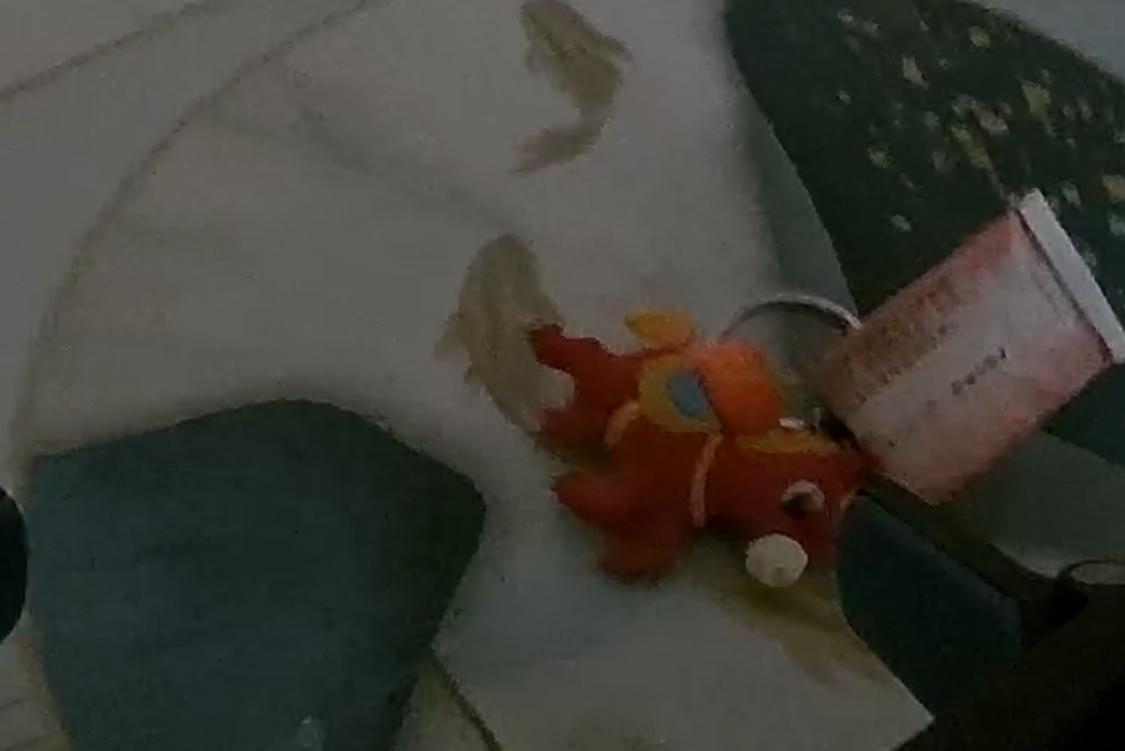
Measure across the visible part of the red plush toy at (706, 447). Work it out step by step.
Actual size ≈ 4.8 cm
Edge pixels: (543, 444), (860, 451)
Apparent size = √((860 − 543)² + (451 − 444)²) = 317 px
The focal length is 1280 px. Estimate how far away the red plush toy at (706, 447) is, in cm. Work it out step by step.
Depth = focal length × actual size / apparent size = 1280 × 4.8 / 317 = 19.4 cm
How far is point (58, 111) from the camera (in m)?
0.248
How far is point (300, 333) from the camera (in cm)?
21.0
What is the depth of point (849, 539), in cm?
12.7
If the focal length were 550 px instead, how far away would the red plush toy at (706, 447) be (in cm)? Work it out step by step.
Depth = focal length × actual size / apparent size = 550 × 4.8 / 317 = 8.3 cm
